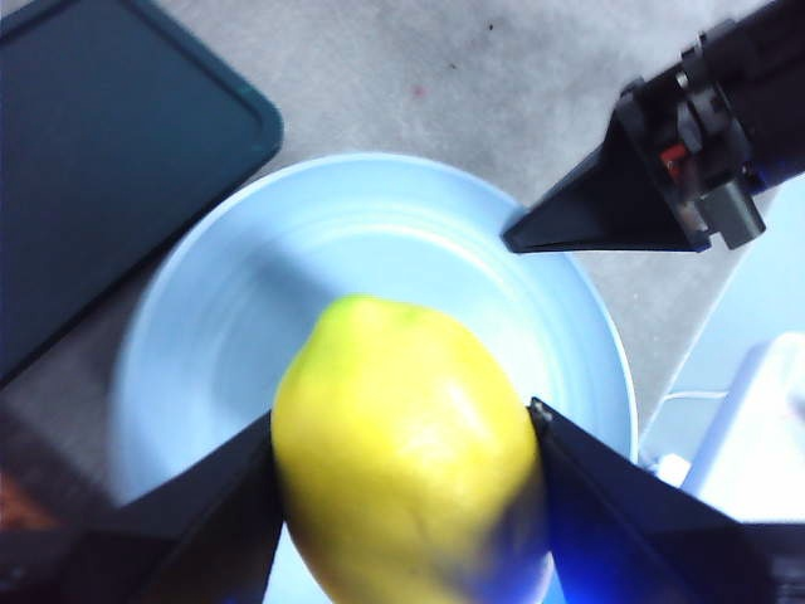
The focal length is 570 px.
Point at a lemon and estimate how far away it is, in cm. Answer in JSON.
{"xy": [406, 453], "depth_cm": 9.7}
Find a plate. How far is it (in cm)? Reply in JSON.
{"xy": [398, 227], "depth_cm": 32.9}
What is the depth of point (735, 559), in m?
0.065
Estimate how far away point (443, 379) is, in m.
0.103
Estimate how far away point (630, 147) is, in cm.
21.8
